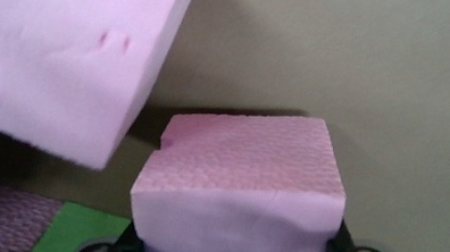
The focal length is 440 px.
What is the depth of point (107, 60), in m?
0.12
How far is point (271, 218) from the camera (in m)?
0.12
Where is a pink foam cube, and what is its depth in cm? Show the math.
Location: (240, 195)
Opposite edges: (132, 189), (342, 215)
Size in pixels = sqrt((342 - 132)**2 + (215 - 189)**2) = 212 px
True size ~ 5.8 cm
Distance = focal length * true size / size in pixels = 440 * 5.8 / 212 = 12.0 cm
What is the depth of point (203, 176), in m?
0.13
